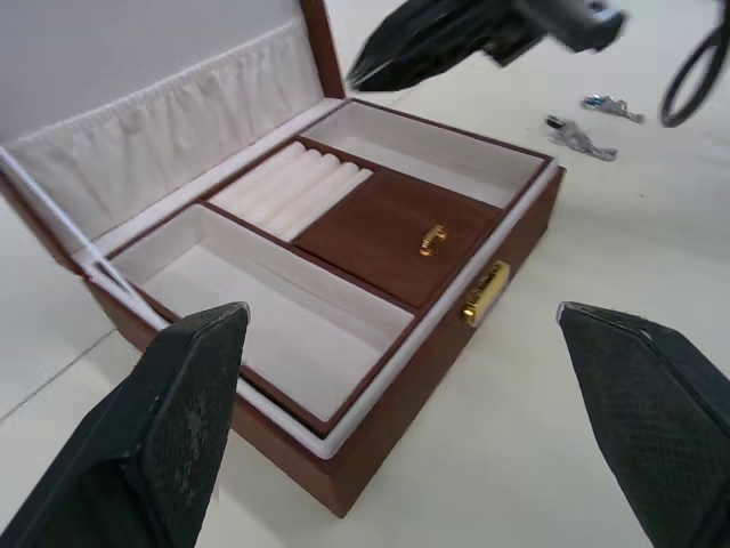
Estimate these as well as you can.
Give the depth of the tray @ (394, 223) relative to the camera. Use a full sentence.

The z-distance from the camera to the tray @ (394, 223) is 23.0 cm.

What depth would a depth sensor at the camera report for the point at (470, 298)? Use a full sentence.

The point at (470, 298) has a depth from the camera of 20.6 cm.

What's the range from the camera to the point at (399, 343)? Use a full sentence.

Measured from the camera, the point at (399, 343) is 18.0 cm away.

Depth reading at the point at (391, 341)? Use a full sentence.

Looking through the camera, the point at (391, 341) is about 18.2 cm away.

